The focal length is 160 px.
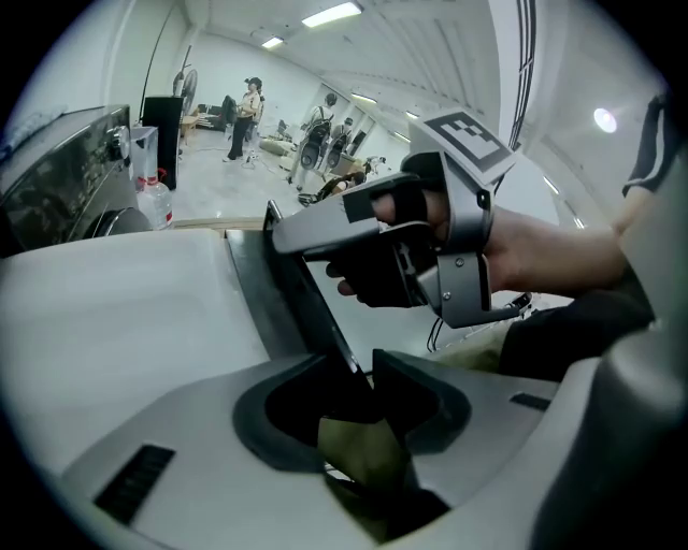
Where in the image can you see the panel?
(301, 301)

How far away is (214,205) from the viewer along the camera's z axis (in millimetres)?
1475

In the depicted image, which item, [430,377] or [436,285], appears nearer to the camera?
[430,377]

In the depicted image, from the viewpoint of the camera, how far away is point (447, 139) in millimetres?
71

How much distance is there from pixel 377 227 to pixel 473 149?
79 millimetres

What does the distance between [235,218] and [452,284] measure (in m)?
1.999

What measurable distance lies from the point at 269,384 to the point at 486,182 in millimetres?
143

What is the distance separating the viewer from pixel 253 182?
7.201 feet

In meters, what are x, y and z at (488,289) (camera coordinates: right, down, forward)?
(0.091, 0.011, 0.086)

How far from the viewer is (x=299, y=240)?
0.101 meters

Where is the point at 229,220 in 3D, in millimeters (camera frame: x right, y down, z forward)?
(-1225, -545, 1416)

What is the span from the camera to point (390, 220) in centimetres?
9.4

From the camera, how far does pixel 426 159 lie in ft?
0.251

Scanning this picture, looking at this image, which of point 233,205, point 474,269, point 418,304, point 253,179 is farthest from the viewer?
point 253,179

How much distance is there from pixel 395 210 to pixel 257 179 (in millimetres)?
3101

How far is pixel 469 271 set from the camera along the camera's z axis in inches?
3.41

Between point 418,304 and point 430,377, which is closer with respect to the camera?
point 430,377

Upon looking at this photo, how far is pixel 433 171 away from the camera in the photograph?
3.16 inches
